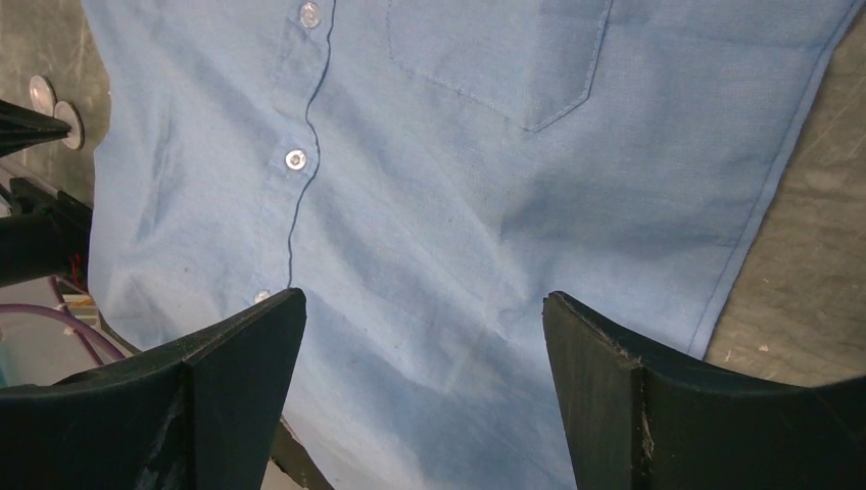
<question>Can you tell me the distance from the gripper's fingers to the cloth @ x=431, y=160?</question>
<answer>around 0.083m</answer>
